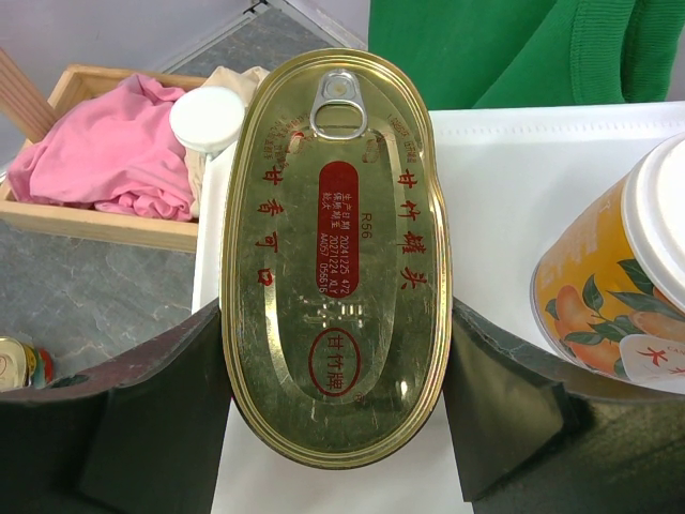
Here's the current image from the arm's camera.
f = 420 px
If I'm looking through this camera, how far away is the oval gold tin near 334,257, in cm?
Answer:
13.0 cm
From where this photo was taken, how far away is the small white-lidded can near 621,278, in cm?
Answer:
12.0 cm
distance camera the spot at 319,284
I need it in cm.
Answer:
12.6 cm
For this image, determine the depth of the spot at 496,174. I need it in cm.
Answer:
19.6 cm
Does the spot at 259,449 lie farther from the camera than the spot at 161,197? Write 1 for yes and 0 for no.
Answer:
0
